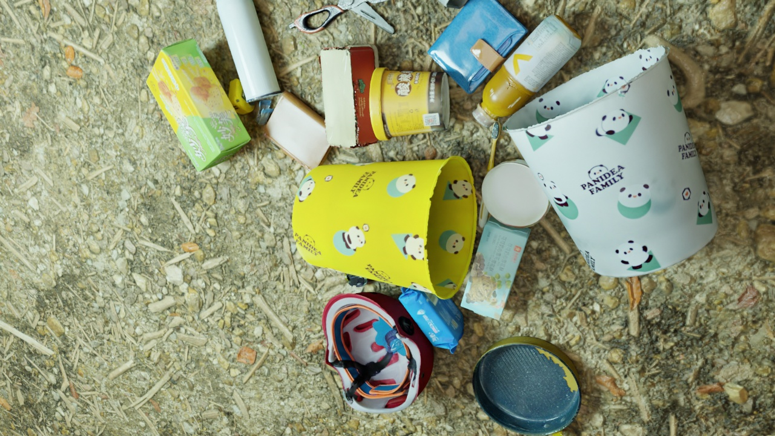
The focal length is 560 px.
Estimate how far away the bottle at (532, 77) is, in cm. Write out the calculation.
Edges: (568, 25), (477, 121)
Physical size ≈ 20.3 cm
Size in pixels = √((568 − 477)² + (121 − 25)²) = 132 px
Depth = focal length × physical size / size in pixels = 560 × 20.3 / 132 = 86.1 cm
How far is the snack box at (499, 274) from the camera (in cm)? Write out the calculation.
Edges: (508, 226), (479, 314)
Physical size ≈ 16.4 cm
Size in pixels = √((508 − 479)² + (314 − 226)²) = 93 px
Depth = focal length × physical size / size in pixels = 560 × 16.4 / 93 = 98.8 cm
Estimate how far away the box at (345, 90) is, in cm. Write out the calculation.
Edges: (348, 46), (355, 147)
Physical size ≈ 17.4 cm
Size in pixels = √((355 − 348)² + (147 − 46)²) = 101 px
Depth = focal length × physical size / size in pixels = 560 × 17.4 / 101 = 96.5 cm
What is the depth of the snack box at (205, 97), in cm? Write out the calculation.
Edges: (163, 48), (226, 159)
Physical size ≈ 24.3 cm
Size in pixels = √((226 − 163)² + (159 − 48)²) = 128 px
Depth = focal length × physical size / size in pixels = 560 × 24.3 / 128 = 106.3 cm
